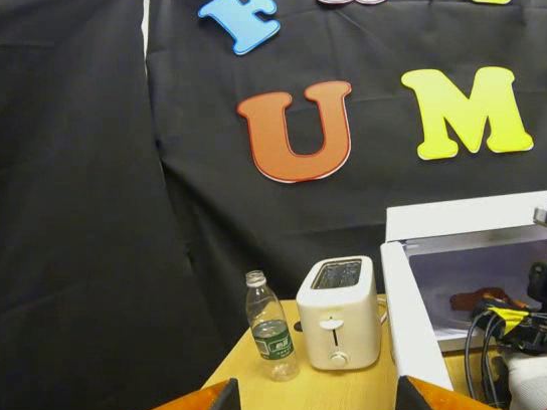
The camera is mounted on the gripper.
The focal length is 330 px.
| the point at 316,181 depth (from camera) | 803 millimetres |
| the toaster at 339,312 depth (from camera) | 430 millimetres |
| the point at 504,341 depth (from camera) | 252 millimetres |
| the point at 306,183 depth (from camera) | 809 millimetres |
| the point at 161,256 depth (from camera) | 783 millimetres |
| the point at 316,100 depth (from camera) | 790 millimetres |
